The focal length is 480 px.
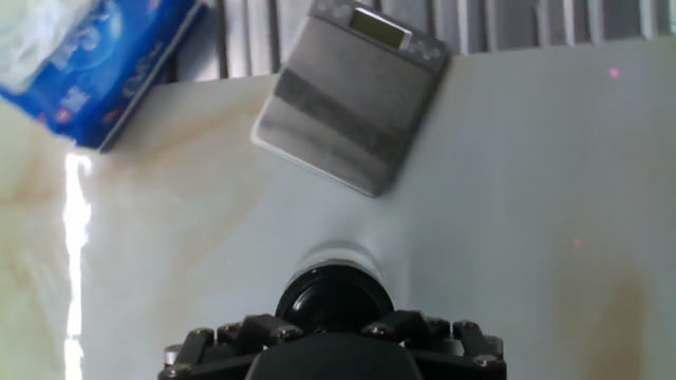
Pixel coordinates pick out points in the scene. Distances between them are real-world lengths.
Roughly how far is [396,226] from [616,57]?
207 millimetres

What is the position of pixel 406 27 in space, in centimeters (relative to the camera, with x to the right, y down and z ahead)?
(4.7, -11.5, 34.7)

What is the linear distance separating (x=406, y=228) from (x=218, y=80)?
0.590 feet

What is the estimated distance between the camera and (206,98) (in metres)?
0.360

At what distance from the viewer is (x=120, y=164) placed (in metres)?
0.360

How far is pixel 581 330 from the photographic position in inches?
13.99

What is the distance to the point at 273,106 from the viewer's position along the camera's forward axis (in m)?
0.345

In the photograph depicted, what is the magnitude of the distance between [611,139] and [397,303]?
7.88 inches

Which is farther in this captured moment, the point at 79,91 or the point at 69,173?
the point at 69,173

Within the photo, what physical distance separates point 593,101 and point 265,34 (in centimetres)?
25.0

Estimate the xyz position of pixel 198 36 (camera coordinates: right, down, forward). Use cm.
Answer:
(-10.8, -11.3, 36.2)

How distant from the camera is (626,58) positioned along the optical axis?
35.7 cm

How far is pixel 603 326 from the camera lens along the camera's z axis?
1.165 feet

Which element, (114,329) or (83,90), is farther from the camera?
(114,329)

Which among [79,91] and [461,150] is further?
[461,150]

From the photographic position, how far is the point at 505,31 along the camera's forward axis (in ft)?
1.181

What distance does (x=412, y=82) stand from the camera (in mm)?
345

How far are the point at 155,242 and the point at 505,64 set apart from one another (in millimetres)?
294

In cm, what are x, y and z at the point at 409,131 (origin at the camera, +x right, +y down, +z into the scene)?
(5.0, -4.0, 34.9)

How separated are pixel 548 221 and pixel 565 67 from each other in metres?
0.116

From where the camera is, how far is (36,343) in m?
0.360
